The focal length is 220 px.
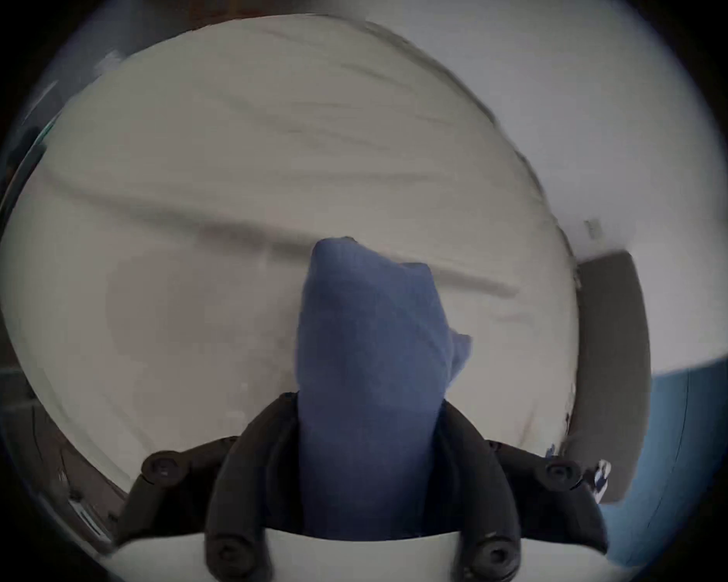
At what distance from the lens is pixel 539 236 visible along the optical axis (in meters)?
0.567

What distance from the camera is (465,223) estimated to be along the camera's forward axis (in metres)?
0.304

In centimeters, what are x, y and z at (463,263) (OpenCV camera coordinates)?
(13.2, -3.7, 27.2)

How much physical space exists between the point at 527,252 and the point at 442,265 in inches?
14.79

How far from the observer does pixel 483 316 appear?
280mm

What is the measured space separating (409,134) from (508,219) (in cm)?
30.0

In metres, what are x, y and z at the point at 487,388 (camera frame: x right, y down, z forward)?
(0.181, 0.143, 0.269)

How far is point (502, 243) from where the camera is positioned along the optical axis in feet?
1.196

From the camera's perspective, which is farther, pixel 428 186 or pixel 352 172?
pixel 428 186

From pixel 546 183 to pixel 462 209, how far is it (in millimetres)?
1183

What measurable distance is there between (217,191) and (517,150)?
1352 mm

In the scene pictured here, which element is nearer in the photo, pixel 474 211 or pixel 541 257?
pixel 474 211

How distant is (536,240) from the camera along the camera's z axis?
530 millimetres

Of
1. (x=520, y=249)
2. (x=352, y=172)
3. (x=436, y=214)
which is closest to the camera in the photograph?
(x=352, y=172)

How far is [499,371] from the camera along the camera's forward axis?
0.286m

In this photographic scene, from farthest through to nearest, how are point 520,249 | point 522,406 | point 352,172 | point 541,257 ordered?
point 541,257 > point 520,249 > point 522,406 > point 352,172

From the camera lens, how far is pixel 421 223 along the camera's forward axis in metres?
0.246

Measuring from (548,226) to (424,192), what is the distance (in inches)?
34.32

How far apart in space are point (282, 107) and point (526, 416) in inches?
27.11

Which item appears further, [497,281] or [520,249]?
[520,249]

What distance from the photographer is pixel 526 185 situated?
0.658 metres

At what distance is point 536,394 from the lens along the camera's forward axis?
14.60 inches

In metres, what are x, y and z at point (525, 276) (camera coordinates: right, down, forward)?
(0.360, -0.035, 0.405)
